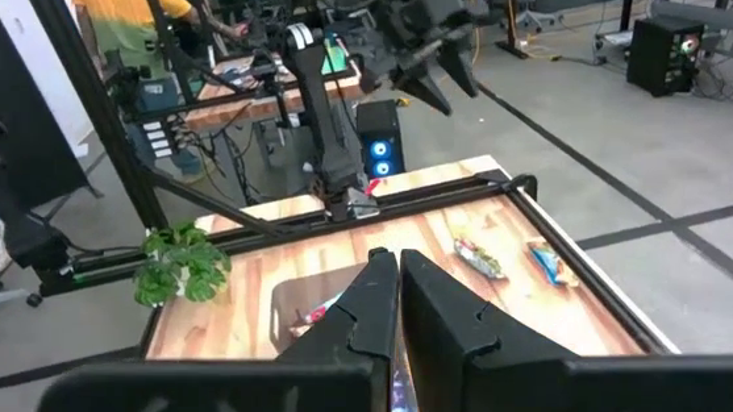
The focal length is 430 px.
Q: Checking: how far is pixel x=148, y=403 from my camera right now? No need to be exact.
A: Looks like 3 cm.
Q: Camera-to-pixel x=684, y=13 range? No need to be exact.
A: 307 cm.
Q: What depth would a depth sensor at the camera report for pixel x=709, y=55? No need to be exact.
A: Pixel x=709, y=55 sits about 305 cm away.
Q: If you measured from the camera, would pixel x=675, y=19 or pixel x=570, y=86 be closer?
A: Pixel x=675, y=19, it seems.
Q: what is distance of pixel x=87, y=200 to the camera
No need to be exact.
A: 320 cm.
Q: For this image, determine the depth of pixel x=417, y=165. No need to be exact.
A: 287 cm from the camera.
